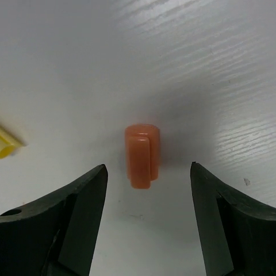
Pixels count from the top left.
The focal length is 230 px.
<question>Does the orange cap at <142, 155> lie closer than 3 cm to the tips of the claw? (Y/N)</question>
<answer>Y</answer>
